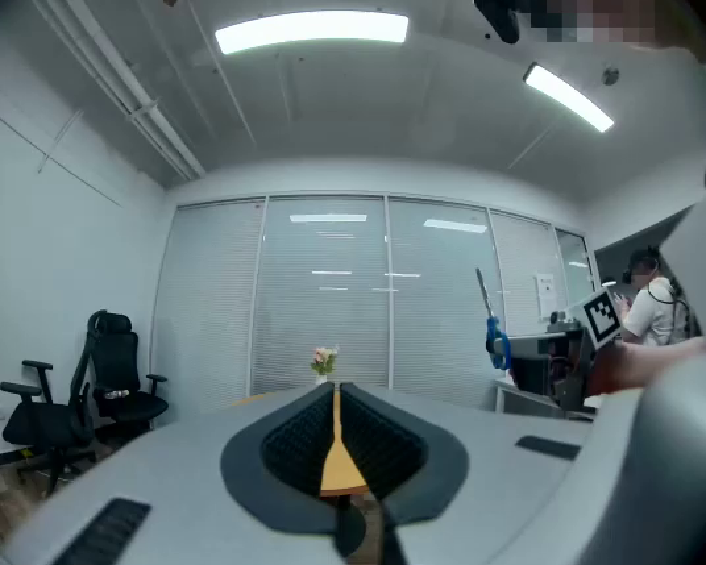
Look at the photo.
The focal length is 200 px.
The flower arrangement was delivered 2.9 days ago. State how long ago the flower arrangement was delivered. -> The flower arrangement was delivered 2.9 days ago.
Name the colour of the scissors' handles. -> Blue
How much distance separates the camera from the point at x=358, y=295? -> about 5.2 ft
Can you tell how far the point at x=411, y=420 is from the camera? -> about 0.2 ft
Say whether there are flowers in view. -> Yes, there is a small bunch of flowers in view.
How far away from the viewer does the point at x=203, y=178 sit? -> about 5.6 ft
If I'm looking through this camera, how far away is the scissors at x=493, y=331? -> about 0.8 ft
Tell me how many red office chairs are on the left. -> The office chairs on the left are black, not red, and there are two of them.
